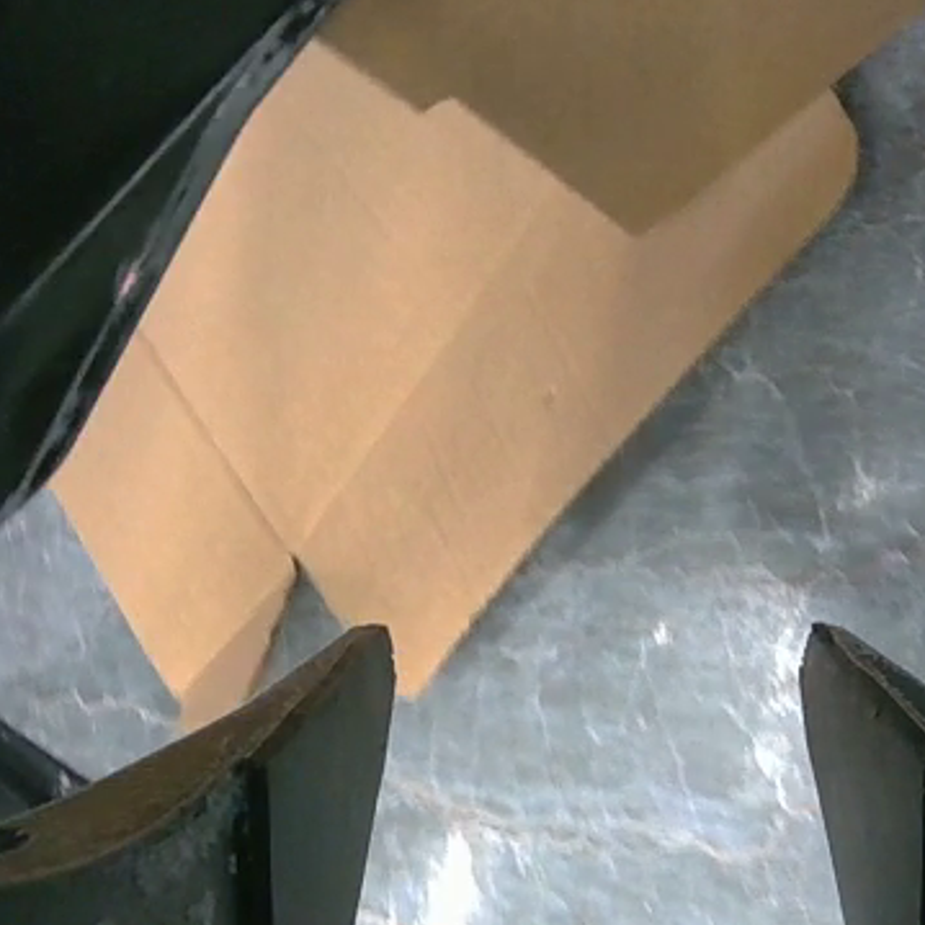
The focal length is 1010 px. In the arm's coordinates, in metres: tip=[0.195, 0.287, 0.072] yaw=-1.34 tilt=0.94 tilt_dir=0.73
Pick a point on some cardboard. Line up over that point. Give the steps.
Cardboard: at (519, 189)
Where the gripper would land: (756, 601)
Offset right in the image ≈ -0.053 m
Offset up in the image ≈ 0.085 m
Image right, in the arm's axes = (cos(yaw), sin(yaw)) = (cos(-1.34), sin(-1.34)) = (0.229, -0.973)
Image up, in the arm's axes = (-sin(yaw), cos(yaw)) = (0.973, 0.229)
Move = offset right × image right + offset up × image up = -0.053 × (0.229, -0.973) + 0.085 × (0.973, 0.229) = (0.071, 0.071) m
Target = tip + move = (0.195, 0.287) + (0.071, 0.071) = (0.266, 0.358) m
Distance to move = √(0.071² + 0.071²) = 0.100 m
Lined up before moving (within 0.02 m)? 0.100 ≥ 0.02, so no
